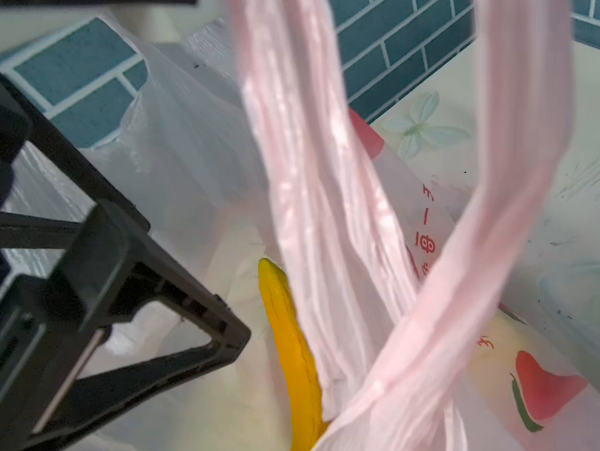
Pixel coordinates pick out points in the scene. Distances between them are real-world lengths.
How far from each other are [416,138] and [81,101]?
33.6cm

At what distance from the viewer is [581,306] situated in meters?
0.286

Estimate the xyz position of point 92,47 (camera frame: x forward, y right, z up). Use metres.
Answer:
(0.438, -0.171, 0.142)

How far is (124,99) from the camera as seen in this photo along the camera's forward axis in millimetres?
469

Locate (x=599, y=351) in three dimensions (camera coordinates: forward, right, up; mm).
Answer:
(260, 231, -90)

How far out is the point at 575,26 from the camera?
0.513 m

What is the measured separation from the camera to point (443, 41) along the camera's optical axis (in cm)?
60.3

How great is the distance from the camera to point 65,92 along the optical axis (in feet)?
1.466

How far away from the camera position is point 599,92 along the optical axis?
41.3 cm

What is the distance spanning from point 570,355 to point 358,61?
43.5 centimetres

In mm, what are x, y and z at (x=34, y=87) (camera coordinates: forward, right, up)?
(436, -214, 106)

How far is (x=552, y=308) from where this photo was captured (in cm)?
29.6

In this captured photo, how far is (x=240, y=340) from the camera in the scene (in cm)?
15.8

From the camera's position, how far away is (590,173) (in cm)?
35.5

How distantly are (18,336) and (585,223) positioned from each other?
394 millimetres
